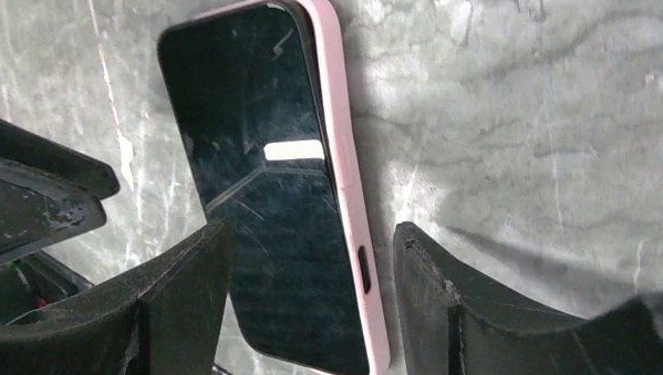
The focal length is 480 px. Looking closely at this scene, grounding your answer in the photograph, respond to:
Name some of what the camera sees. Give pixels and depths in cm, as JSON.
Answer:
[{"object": "phone", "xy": [263, 205], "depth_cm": 18.2}]

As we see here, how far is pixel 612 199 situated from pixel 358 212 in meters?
0.08

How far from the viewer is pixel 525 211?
137mm

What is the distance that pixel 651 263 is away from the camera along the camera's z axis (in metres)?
0.12

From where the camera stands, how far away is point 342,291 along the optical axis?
0.17 m

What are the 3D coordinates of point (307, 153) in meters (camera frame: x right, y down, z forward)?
(-0.008, -0.012, 0.161)

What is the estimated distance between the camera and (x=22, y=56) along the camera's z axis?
13.38 inches

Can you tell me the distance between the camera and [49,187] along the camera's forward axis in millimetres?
165

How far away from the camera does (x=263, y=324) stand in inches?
8.21

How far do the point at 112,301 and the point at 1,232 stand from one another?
111mm

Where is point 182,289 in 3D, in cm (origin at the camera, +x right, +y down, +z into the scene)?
(-3.1, 2.1, 10.1)

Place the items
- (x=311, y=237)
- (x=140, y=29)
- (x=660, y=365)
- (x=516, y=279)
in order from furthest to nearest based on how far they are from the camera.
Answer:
(x=140, y=29) > (x=311, y=237) > (x=516, y=279) > (x=660, y=365)

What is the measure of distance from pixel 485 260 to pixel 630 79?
0.07 metres

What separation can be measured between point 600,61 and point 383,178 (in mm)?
76

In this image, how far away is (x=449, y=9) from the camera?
0.13 m

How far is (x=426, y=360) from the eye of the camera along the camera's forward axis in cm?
9.9

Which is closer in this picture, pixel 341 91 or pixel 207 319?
pixel 207 319

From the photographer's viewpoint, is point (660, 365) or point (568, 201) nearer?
point (660, 365)
